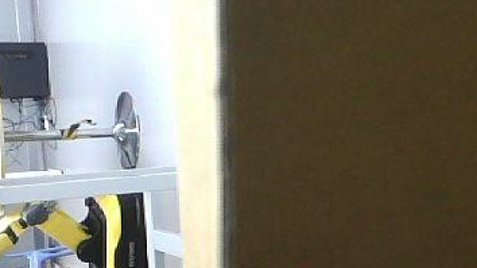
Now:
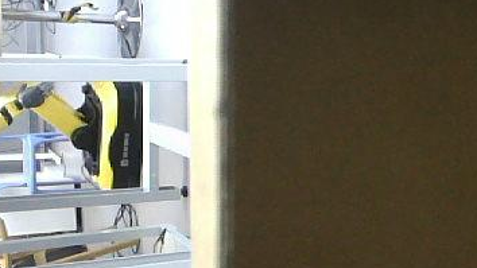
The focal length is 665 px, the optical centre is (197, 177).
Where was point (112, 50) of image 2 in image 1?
[112, 162]
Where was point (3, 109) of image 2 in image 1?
[8, 229]
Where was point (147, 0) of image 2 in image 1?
[143, 112]
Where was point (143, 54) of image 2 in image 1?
[142, 164]
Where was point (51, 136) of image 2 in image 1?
[57, 251]
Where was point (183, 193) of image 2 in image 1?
out of view
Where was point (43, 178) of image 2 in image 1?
out of view
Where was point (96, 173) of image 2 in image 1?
out of view
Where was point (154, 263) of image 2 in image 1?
out of view
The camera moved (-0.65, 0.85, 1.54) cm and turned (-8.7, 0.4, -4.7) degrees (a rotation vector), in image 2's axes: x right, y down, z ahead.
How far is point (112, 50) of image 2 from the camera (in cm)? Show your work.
In image 1: (112, 162)
Lens distortion: small
Corrected for the turn = (112, 162) rotated by (8.7, -0.4, 4.7) degrees = (112, 53)
Shift in y = 53 − 50 = 3 px, too small to triangulate
Depth by eye ≈ 369.7 cm
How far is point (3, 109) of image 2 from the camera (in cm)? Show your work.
In image 1: (8, 229)
Lens distortion: small
Corrected for the turn = (8, 229) rotated by (8.7, -0.4, 4.7) degrees = (3, 112)
Shift in y = 112 − 109 = 3 px, too small to triangulate
Depth by eye ≈ 321.3 cm
